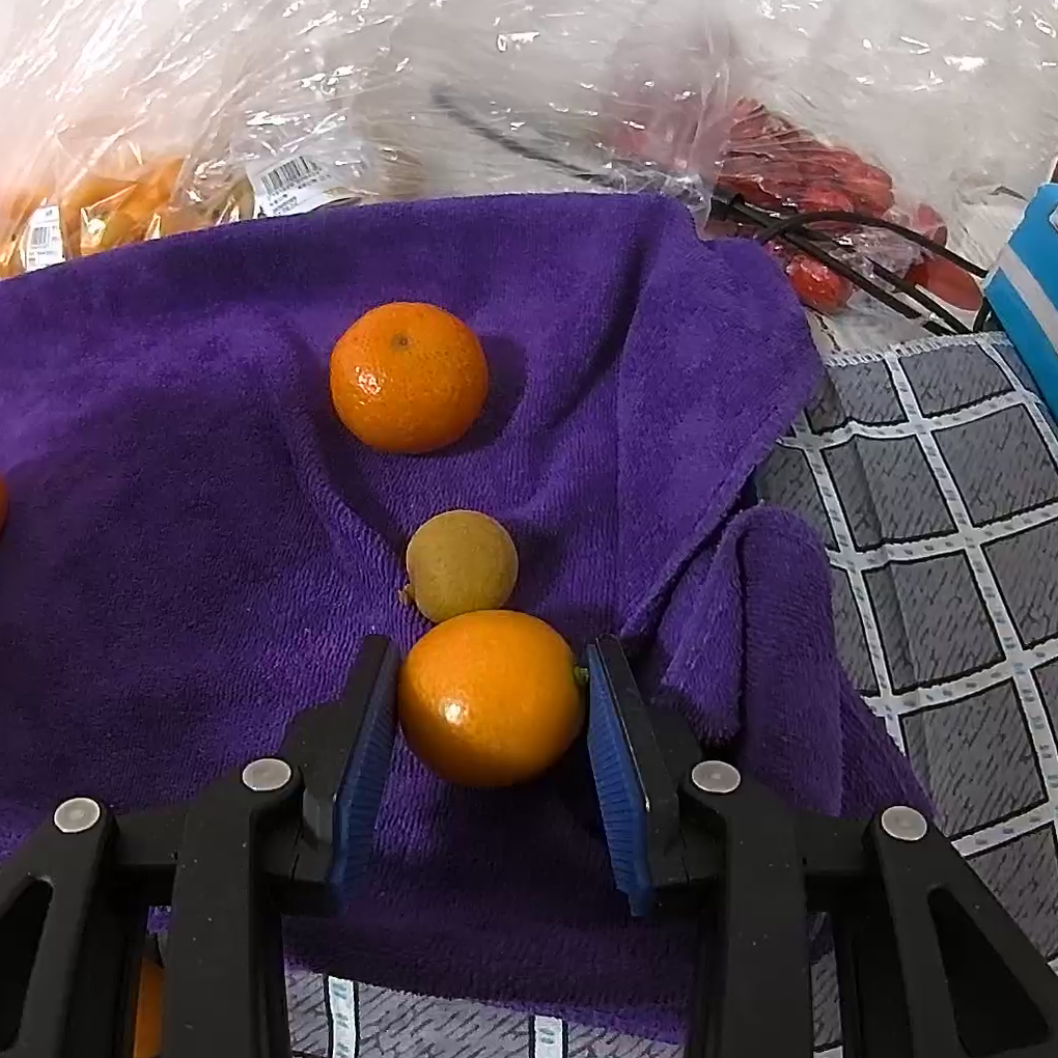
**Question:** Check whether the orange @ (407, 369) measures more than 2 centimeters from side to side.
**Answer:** Yes.

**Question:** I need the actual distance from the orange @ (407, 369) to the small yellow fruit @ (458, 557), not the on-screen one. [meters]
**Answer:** Approximately 0.051 meters.

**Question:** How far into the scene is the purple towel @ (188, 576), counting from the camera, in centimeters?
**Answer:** Approximately 15.7 centimeters.

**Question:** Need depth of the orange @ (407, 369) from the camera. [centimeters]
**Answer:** Approximately 15.4 centimeters.

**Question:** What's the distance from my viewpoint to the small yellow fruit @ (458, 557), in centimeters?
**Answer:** Approximately 13.2 centimeters.

